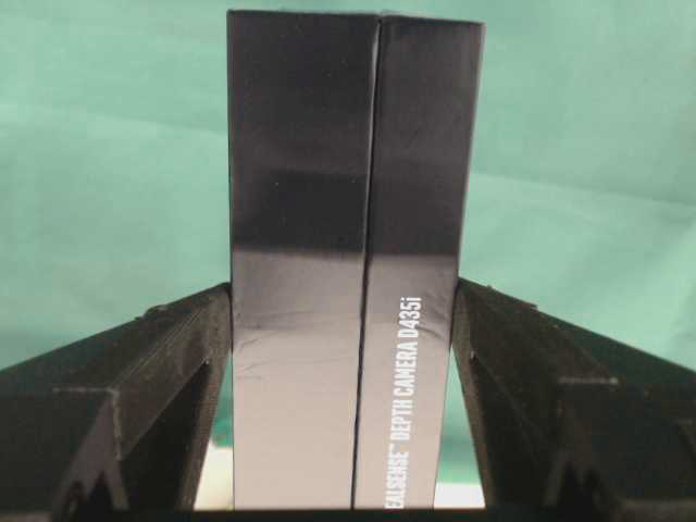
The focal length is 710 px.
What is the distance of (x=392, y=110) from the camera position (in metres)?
0.135

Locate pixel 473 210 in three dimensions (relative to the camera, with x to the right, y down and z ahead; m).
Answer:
(0.090, -0.042, 0.488)

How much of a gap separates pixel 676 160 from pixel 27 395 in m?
0.468

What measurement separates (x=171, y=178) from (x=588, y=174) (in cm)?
28.6

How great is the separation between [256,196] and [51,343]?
445 mm

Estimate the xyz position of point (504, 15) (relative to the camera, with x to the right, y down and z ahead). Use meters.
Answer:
(0.102, -0.163, 0.450)

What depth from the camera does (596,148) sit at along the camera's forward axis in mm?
470

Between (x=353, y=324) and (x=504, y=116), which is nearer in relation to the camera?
(x=353, y=324)

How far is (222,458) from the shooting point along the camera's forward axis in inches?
21.44

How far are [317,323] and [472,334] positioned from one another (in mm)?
38

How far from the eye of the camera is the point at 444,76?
133 millimetres

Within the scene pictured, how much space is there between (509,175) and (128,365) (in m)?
0.413

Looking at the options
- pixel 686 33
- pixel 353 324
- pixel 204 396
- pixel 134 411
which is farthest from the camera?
pixel 686 33

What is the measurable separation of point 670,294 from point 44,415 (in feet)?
1.596

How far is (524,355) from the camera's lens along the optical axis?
0.350ft

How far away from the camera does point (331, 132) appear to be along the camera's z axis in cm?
13.8

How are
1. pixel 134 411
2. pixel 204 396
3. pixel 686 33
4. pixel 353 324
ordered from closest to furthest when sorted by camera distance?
pixel 134 411 < pixel 204 396 < pixel 353 324 < pixel 686 33

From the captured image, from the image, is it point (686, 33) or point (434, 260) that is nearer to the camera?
point (434, 260)

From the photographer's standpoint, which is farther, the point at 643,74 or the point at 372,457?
the point at 643,74

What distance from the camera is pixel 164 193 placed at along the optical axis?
1.634ft

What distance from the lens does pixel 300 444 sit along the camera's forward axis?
0.168 meters

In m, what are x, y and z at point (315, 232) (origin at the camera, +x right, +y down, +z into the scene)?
(-0.006, -0.008, 0.148)

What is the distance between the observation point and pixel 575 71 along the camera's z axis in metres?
0.457
